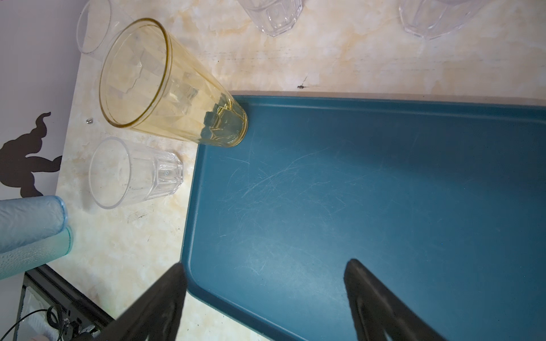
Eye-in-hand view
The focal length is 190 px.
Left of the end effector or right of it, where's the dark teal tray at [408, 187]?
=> right
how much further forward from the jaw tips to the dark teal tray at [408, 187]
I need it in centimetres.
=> 10.4
